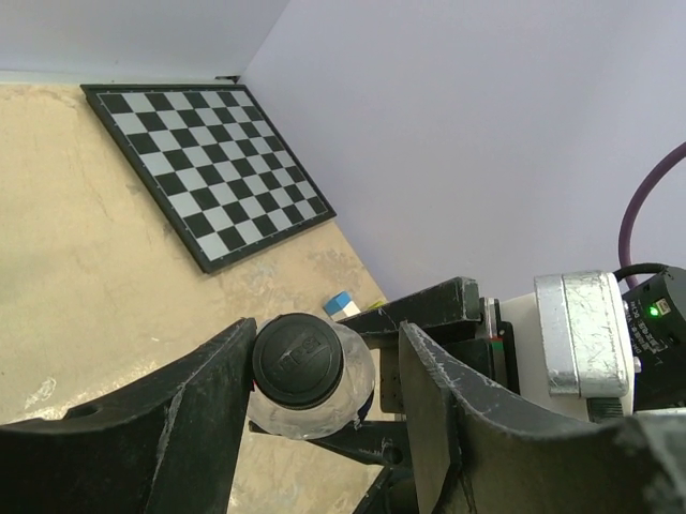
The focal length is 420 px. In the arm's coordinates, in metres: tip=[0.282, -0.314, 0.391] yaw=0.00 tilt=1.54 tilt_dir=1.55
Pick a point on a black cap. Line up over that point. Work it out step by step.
Black cap: at (298, 350)
Where the gripper would land: (85, 497)
Error right in the picture ≈ -0.012 m (measured in the arm's xy plane; from this camera angle, the point appears right of the landing spot)
Error up in the picture ≈ -0.013 m (measured in the arm's xy plane; from this camera angle, the point appears above the landing spot)
Picture right, in the arm's axes = (cos(yaw), sin(yaw)) = (cos(0.00), sin(0.00)) = (1.000, 0.000)
Picture up, in the arm's axes = (-sin(yaw), cos(yaw)) = (0.000, 1.000)
Move = error right × picture right + error up × picture up = -0.012 × (1.000, 0.000) + (-0.013) × (0.000, 1.000) = (-0.012, -0.013) m
Goal = tip + move = (0.282, -0.314) + (-0.012, -0.013) = (0.270, -0.327) m
Length of the move = √((-0.012)² + (-0.013)²) = 0.018 m
Lined up already (within 0.02 m)? 0.018 < 0.02, so yes
